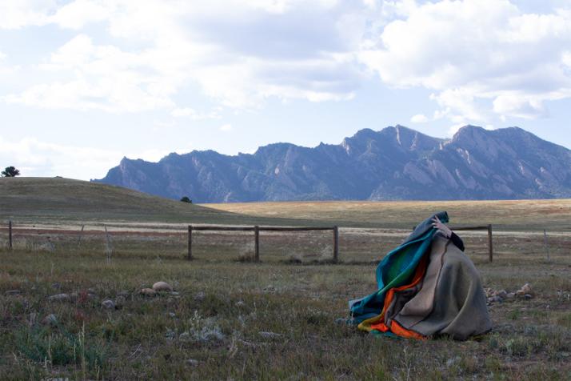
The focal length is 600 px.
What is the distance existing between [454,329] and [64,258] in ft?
44.3

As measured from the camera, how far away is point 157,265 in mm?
16438

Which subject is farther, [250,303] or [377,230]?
[377,230]

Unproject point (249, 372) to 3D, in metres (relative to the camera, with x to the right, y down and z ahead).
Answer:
(-0.35, 1.73, 5.72)

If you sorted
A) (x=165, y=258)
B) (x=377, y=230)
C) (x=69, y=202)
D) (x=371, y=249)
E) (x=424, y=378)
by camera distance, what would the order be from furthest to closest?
1. (x=69, y=202)
2. (x=377, y=230)
3. (x=371, y=249)
4. (x=165, y=258)
5. (x=424, y=378)

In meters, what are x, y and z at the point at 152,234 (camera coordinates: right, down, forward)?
(-7.85, 2.62, 35.44)

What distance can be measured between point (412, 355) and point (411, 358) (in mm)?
130

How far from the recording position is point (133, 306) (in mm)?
8953

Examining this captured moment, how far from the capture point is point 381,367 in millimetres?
5703

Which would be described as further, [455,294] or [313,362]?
[455,294]

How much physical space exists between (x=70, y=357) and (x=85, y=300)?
3099mm

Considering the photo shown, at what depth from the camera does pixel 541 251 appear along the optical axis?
2928 cm

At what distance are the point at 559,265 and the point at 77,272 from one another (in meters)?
16.3

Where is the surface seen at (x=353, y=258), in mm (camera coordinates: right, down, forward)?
(2572, 2602, 22875)

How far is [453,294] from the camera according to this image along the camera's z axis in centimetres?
765

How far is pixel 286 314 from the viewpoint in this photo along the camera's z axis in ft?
28.3

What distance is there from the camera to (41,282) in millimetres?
10844

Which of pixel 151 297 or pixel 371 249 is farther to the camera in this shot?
pixel 371 249

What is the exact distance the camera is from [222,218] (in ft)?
237

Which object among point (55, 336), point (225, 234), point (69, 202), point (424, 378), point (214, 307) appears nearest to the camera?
point (424, 378)

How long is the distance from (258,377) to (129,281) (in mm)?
6717

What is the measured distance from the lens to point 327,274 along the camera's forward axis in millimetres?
16031

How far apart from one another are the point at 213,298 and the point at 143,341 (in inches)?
105
